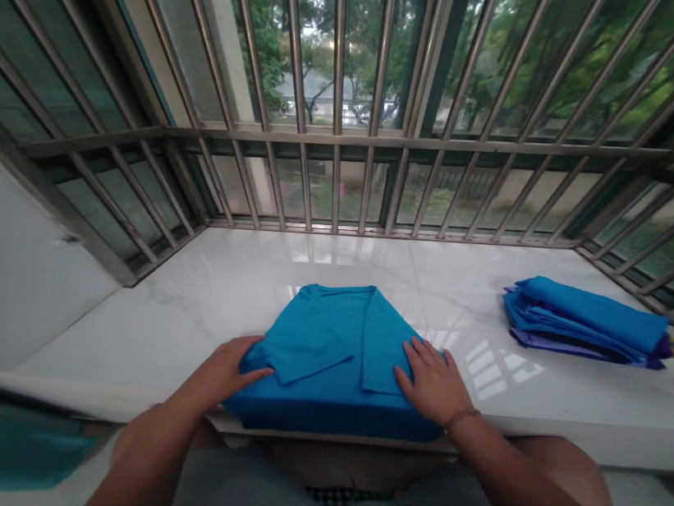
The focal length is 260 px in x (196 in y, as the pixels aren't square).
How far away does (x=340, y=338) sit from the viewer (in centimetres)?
57.2

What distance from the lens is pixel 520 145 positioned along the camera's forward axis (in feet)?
2.183

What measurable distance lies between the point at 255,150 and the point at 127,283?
62.7 centimetres

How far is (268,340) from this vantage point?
56.6cm

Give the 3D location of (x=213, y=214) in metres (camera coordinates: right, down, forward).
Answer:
(-0.499, -0.210, 1.054)

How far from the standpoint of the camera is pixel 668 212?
68.9cm

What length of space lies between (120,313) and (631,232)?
1561 mm

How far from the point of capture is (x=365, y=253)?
45.10 inches

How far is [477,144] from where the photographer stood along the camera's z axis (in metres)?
0.673

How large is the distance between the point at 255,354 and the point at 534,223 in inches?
40.34

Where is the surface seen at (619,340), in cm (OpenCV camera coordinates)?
(55.1, 22.5, 47.7)

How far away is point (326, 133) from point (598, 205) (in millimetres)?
961

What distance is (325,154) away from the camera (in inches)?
30.44

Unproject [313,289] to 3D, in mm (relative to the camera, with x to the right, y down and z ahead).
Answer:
(-63, 131, 710)

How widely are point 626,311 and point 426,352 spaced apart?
0.432 meters

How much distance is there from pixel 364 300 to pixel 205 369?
1.280 feet

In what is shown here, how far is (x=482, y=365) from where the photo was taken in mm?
1727

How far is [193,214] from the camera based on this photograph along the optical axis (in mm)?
969
